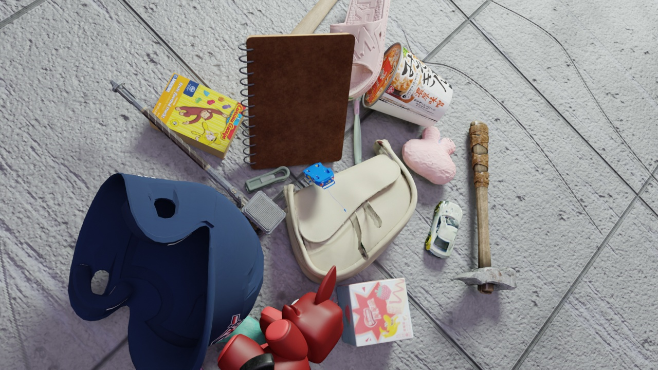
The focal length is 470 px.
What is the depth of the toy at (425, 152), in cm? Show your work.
Edge pixels: (432, 126), (432, 183)
Actual size ≈ 10.3 cm
Size in pixels = 183 − 126 = 57 px
Distance = focal length × actual size / size in pixels = 470 × 10.3 / 57 = 84.9 cm
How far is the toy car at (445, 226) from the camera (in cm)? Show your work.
Edge pixels: (451, 202), (435, 256)
Actual size ≈ 10.0 cm
Size in pixels = √((451 − 435)² + (256 − 202)²) = 56 px
Distance = focal length × actual size / size in pixels = 470 × 10.0 / 56 = 83.9 cm
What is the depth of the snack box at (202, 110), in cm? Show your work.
Edge pixels: (159, 97), (235, 132)
Actual size ≈ 13.7 cm
Size in pixels = √((235 − 159)² + (132 − 97)²) = 84 px
Distance = focal length × actual size / size in pixels = 470 × 13.7 / 84 = 76.7 cm
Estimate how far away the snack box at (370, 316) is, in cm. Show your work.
Edge pixels: (342, 317), (409, 306)
Actual size ≈ 10.6 cm
Size in pixels = √((409 − 342)² + (317 − 306)²) = 68 px
Distance = focal length × actual size / size in pixels = 470 × 10.6 / 68 = 73.3 cm
